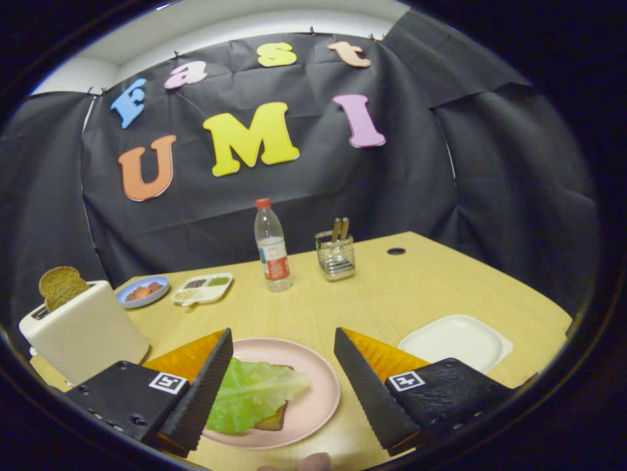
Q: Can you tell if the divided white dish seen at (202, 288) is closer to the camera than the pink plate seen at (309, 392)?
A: no
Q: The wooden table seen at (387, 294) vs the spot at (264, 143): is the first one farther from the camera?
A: no
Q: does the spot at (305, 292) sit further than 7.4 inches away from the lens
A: yes
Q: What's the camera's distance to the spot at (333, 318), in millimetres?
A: about 333 millimetres
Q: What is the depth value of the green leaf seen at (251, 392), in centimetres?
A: about 16.1 centimetres
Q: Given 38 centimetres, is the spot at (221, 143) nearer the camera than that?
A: no
